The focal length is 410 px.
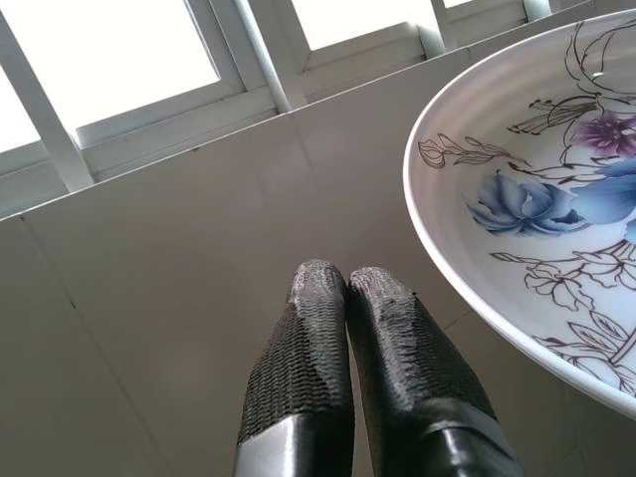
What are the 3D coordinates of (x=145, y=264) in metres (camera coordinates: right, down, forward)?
(-0.120, 0.018, 0.282)

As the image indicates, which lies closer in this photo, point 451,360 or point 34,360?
point 451,360

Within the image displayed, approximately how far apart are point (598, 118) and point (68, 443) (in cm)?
37.5

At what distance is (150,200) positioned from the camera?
280 mm

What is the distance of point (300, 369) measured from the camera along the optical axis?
0.061 m

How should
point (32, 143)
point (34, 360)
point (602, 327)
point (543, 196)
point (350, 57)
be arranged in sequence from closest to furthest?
point (602, 327) → point (543, 196) → point (34, 360) → point (32, 143) → point (350, 57)

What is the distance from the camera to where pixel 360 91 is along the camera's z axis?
1.096 ft

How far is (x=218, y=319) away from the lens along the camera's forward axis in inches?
11.97

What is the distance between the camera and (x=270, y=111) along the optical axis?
0.394m

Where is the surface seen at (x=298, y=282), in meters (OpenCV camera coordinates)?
(-0.004, 0.009, 0.085)

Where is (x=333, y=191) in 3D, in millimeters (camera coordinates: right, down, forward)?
(13, -38, 331)

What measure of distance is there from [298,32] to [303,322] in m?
0.378

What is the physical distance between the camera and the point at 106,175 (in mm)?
343

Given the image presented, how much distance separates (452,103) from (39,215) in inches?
9.98

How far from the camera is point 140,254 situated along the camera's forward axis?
11.03 inches

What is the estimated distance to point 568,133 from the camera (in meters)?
0.199

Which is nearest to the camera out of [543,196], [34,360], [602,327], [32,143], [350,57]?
[602,327]

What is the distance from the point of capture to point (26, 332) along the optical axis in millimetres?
259

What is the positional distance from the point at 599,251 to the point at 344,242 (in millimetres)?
203

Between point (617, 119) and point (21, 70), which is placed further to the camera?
point (21, 70)

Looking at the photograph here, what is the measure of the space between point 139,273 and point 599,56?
29.6 cm

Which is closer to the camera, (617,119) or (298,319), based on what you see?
(298,319)

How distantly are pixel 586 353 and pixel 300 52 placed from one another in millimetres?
357
